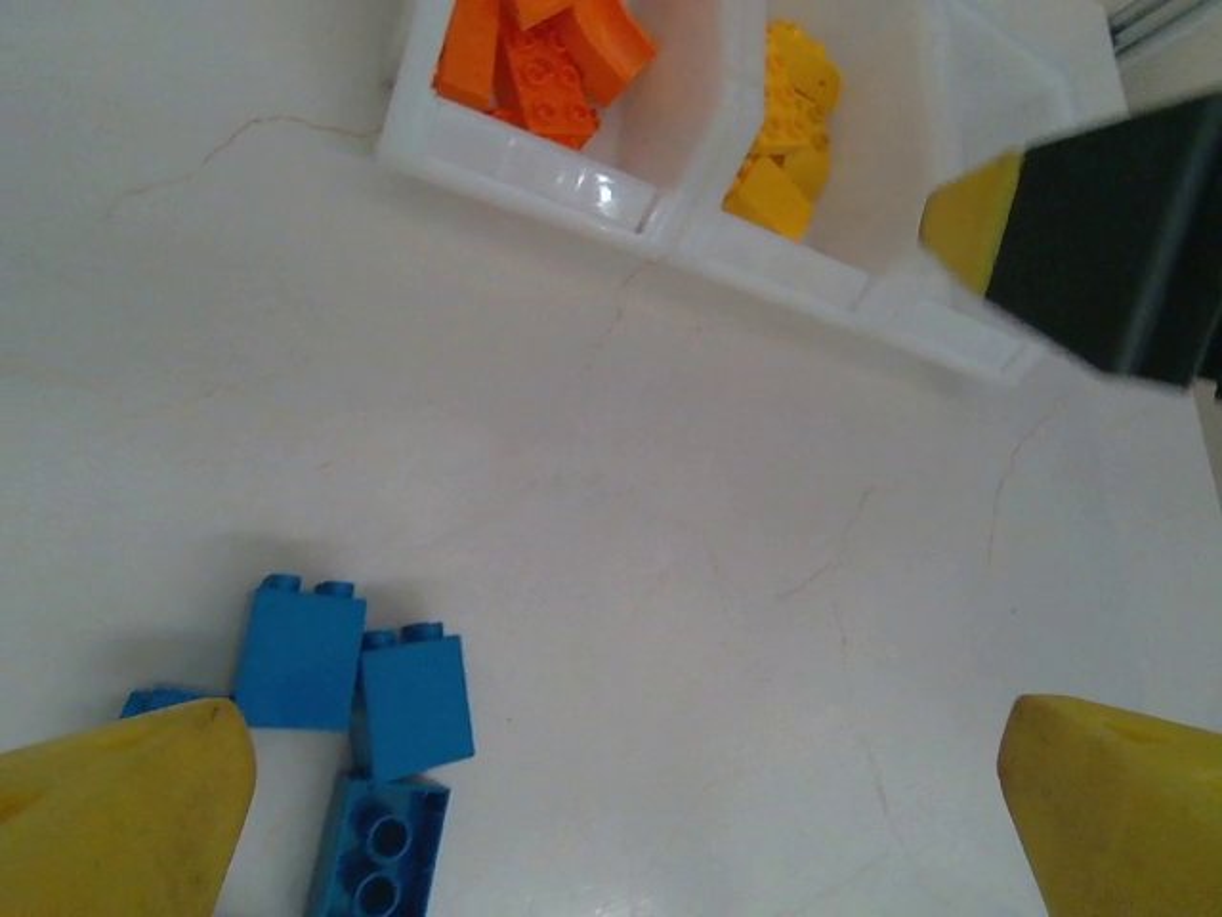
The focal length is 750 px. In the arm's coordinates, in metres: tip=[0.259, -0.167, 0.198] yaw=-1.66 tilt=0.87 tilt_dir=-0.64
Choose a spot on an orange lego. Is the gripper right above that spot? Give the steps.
Orange lego: pixel (608, 42)
Where the gripper would land: (352, 694)
Gap right in the image ≈ 0.082 m
Gap up in the image ≈ 0.261 m
Image right, in the arm's axes = (cos(yaw), sin(yaw)) = (cos(-1.66), sin(-1.66)) = (-0.089, -0.996)
Image up, in the arm's axes = (-sin(yaw), cos(yaw)) = (0.996, -0.089)
Move = gap right × image right + gap up × image up = 0.082 × (-0.089, -0.996) + 0.261 × (0.996, -0.089) = (0.253, -0.105) m
Target = tip + move = (0.259, -0.167) + (0.253, -0.105) = (0.512, -0.272) m
Distance to move = √(0.253² + (-0.105)²) = 0.274 m
Lined up (within 0.02 m)? 0.274 ≥ 0.02, so no
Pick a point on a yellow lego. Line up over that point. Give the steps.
Yellow lego: pixel (766, 195)
Where the gripper would land: (352, 694)
Gap right in the image ≈ 0.167 m
Gap up in the image ≈ 0.216 m
Image right, in the arm's axes = (cos(yaw), sin(yaw)) = (cos(-1.66), sin(-1.66)) = (-0.089, -0.996)
Image up, in the arm's axes = (-sin(yaw), cos(yaw)) = (0.996, -0.089)
Move = gap right × image right + gap up × image up = 0.167 × (-0.089, -0.996) + 0.216 × (0.996, -0.089) = (0.200, -0.186) m
Target = tip + move = (0.259, -0.167) + (0.200, -0.186) = (0.459, -0.353) m
Distance to move = √(0.200² + (-0.186)²) = 0.273 m
Lined up before moving (within 0.02 m)? 0.273 ≥ 0.02, so no
